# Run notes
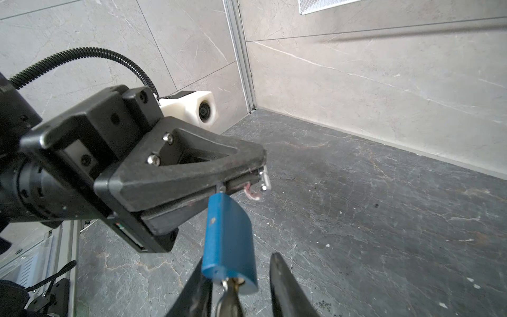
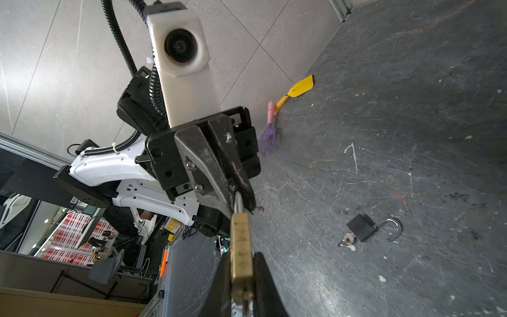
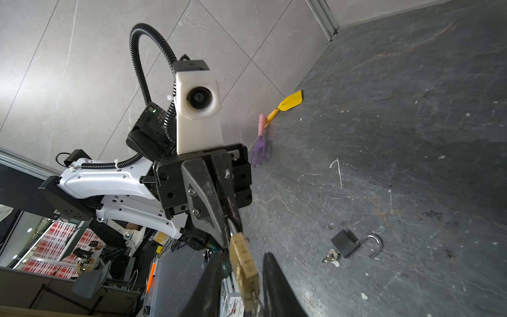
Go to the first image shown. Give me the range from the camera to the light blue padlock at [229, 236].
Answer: Measured from the camera, the light blue padlock at [229, 236] is 78 mm away.
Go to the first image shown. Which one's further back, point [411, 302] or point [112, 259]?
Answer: Looking at point [411, 302] and point [112, 259], the one further back is point [112, 259].
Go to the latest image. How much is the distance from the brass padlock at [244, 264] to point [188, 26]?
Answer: The estimated distance from point [188, 26] to the brass padlock at [244, 264] is 692 mm.
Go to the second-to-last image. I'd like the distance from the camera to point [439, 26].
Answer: The camera is separated from point [439, 26] by 346 mm.
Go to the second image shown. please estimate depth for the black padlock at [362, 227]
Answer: The black padlock at [362, 227] has a depth from the camera of 285 mm.
